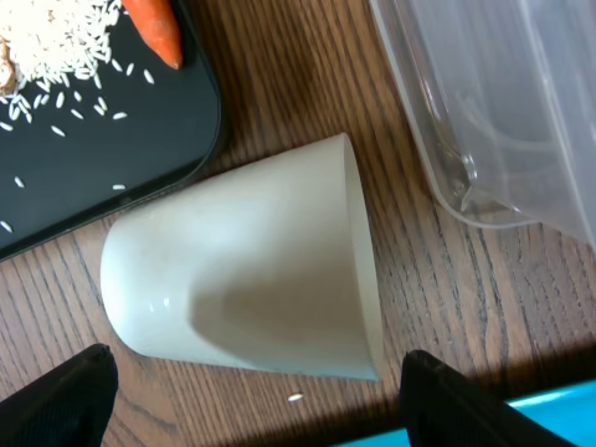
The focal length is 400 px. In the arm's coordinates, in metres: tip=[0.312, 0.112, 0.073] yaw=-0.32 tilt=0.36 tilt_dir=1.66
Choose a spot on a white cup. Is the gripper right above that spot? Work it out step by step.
White cup: at (240, 275)
Spot straight below the gripper: (262, 345)
Offset right in the picture ≈ -0.006 m
Offset up in the picture ≈ 0.019 m
Picture right, in the arm's axes = (cos(yaw), sin(yaw)) = (cos(-0.32), sin(-0.32)) = (0.949, -0.315)
Picture up, in the arm's axes = (-sin(yaw), cos(yaw)) = (0.315, 0.949)
Move = offset right × picture right + offset up × picture up = -0.006 × (0.949, -0.315) + 0.019 × (0.315, 0.949) = (0.000, 0.020) m
Target = tip + move = (0.312, 0.112) + (0.000, 0.020) = (0.312, 0.132) m
Distance to move = √(0.000² + 0.020²) = 0.02000 m
Lined up (within 0.02 m)? 0.02000 ≥ 0.02, so no
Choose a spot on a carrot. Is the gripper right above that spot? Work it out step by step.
Carrot: at (149, 25)
Spot straight below the gripper: (262, 345)
Offset right in the picture ≈ -0.051 m
Offset up in the picture ≈ 0.101 m
Picture right, in the arm's axes = (cos(yaw), sin(yaw)) = (cos(-0.32), sin(-0.32)) = (0.949, -0.315)
Picture up, in the arm's axes = (-sin(yaw), cos(yaw)) = (0.315, 0.949)
Move = offset right × picture right + offset up × picture up = -0.051 × (0.949, -0.315) + 0.101 × (0.315, 0.949) = (-0.017, 0.112) m
Target = tip + move = (0.312, 0.112) + (-0.017, 0.112) = (0.295, 0.224) m
Distance to move = √((-0.017)² + 0.112²) = 0.113 m
Lined up (within 0.02 m)? 0.113 ≥ 0.02, so no
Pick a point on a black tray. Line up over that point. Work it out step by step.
Black tray: at (147, 150)
Spot straight below the gripper: (262, 345)
Offset right in the picture ≈ -0.061 m
Offset up in the picture ≈ 0.054 m
Picture right, in the arm's axes = (cos(yaw), sin(yaw)) = (cos(-0.32), sin(-0.32)) = (0.949, -0.315)
Picture up, in the arm's axes = (-sin(yaw), cos(yaw)) = (0.315, 0.949)
Move = offset right × picture right + offset up × picture up = -0.061 × (0.949, -0.315) + 0.054 × (0.315, 0.949) = (-0.041, 0.070) m
Target = tip + move = (0.312, 0.112) + (-0.041, 0.070) = (0.271, 0.182) m
Distance to move = √((-0.041)² + 0.070²) = 0.081 m
Already lined up (within 0.02 m)? 0.081 ≥ 0.02, so no
